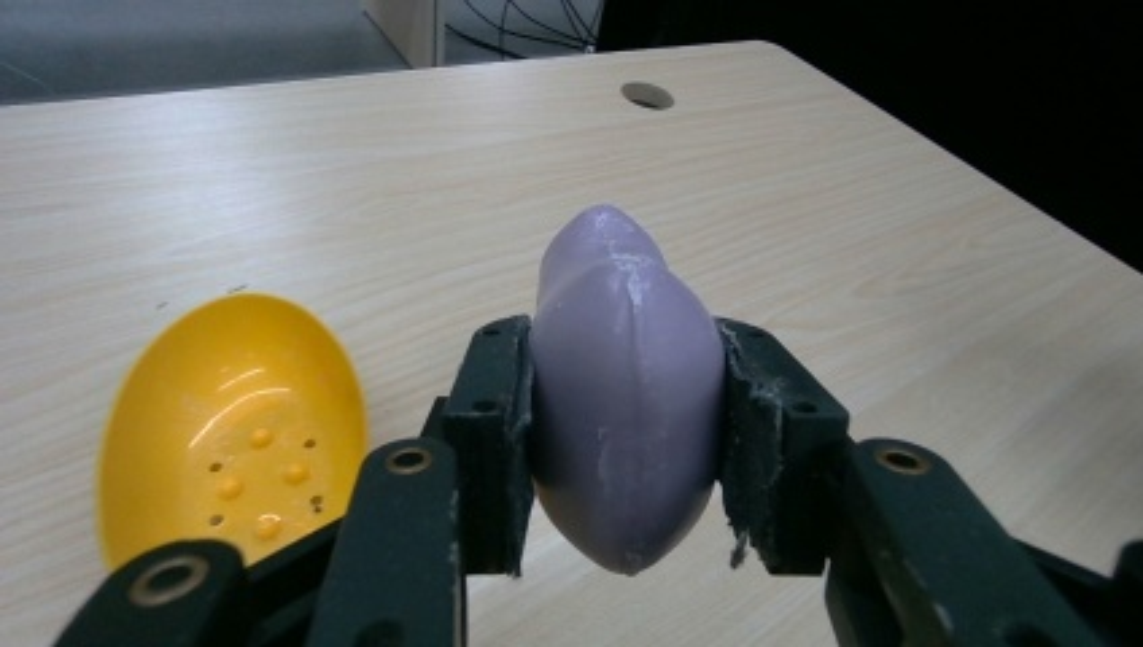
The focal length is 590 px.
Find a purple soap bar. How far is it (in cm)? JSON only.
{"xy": [624, 335], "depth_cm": 8.1}
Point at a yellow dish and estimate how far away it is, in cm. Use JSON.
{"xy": [233, 456], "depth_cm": 21.4}
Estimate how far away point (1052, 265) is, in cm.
46.4
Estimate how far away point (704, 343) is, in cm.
8.7
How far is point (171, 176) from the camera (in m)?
0.347
